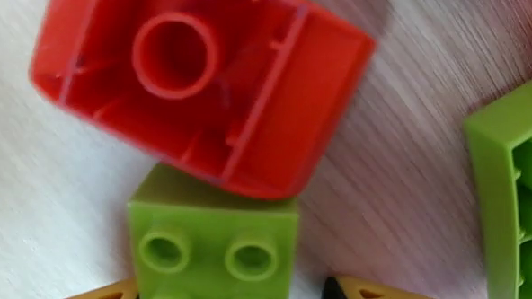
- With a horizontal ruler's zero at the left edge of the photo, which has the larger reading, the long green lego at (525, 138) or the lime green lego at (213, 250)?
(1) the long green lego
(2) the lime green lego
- 1
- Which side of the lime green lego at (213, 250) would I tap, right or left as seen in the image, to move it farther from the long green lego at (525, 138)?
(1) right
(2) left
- 1
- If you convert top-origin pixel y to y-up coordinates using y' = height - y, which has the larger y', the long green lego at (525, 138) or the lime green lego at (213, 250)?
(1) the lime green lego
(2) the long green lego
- 2
